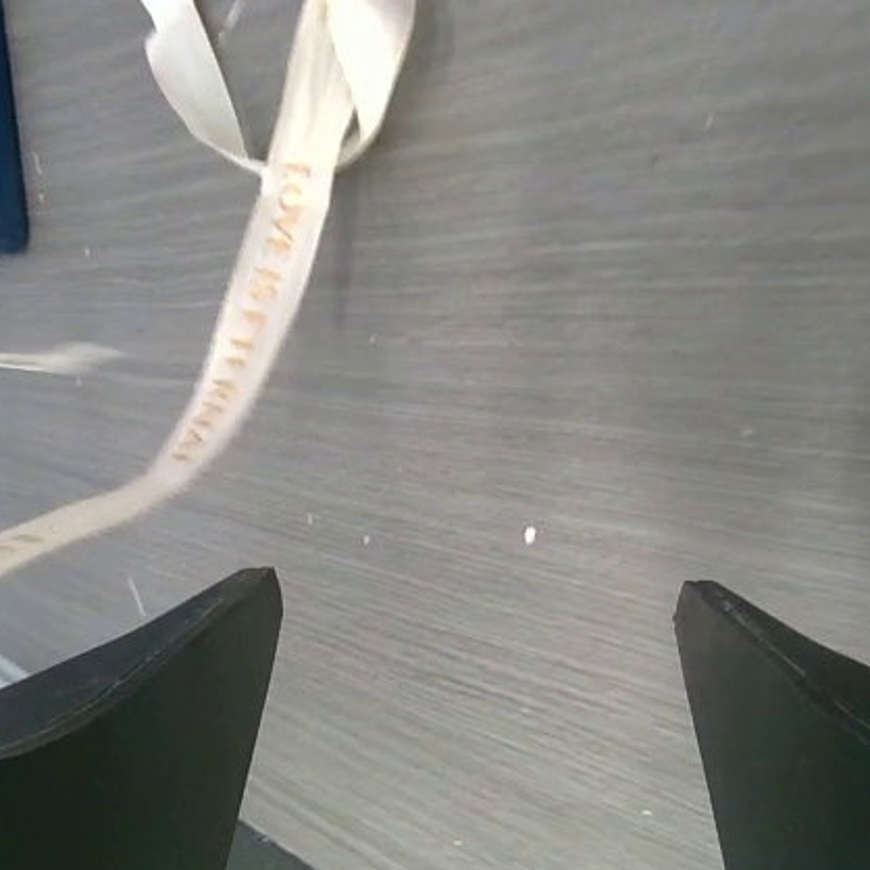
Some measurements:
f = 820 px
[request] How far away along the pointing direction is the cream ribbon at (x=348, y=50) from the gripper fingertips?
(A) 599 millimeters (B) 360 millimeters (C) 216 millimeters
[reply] (C) 216 millimeters
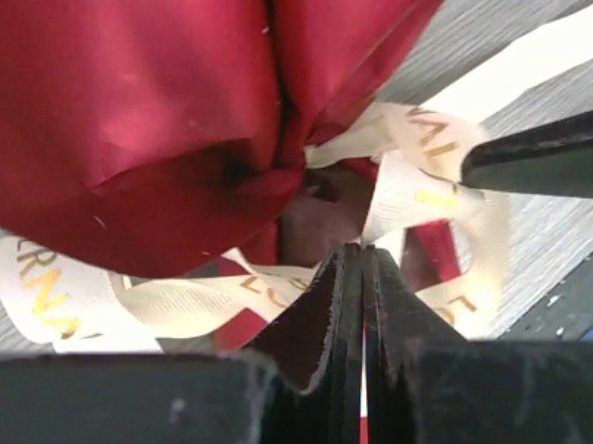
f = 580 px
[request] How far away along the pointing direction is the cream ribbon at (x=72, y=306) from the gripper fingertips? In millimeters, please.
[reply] 6 millimeters
